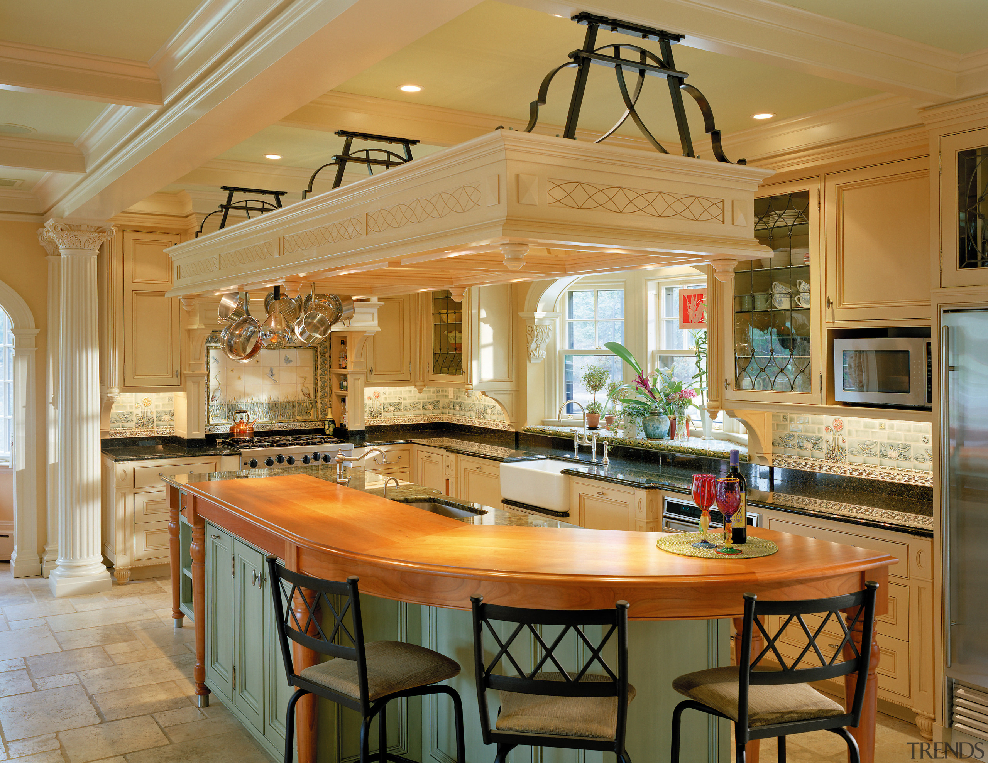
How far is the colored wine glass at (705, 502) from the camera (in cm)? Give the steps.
Edge pixels: (704, 474), (704, 548)
Real span ≈ 25.3 cm
Span in pixels = 548 − 474 = 74 px
Focal length ≈ 830 px
Depth = focal length × real span / span in pixels = 830 × 25.3 / 74 = 283.8 cm
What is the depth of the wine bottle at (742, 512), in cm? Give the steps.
Edge pixels: (734, 450), (742, 543)
Real span ≈ 32.0 cm
Span in pixels = √((742 − 734)² + (543 − 450)²) = 93 px
Depth = focal length × real span / span in pixels = 830 × 32.0 / 93 = 285.6 cm
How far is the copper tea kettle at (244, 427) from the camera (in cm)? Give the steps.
Edge pixels: (243, 410), (243, 440)
Real span ≈ 26.3 cm
Span in pixels = 440 − 410 = 30 px
Depth = focal length × real span / span in pixels = 830 × 26.3 / 30 = 727.6 cm
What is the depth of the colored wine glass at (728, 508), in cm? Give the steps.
Edge pixels: (729, 477), (727, 555)
Real span ≈ 26.1 cm
Span in pixels = √((729 − 727)² + (555 − 477)²) = 78 px
Depth = focal length × real span / span in pixels = 830 × 26.1 / 78 = 277.7 cm
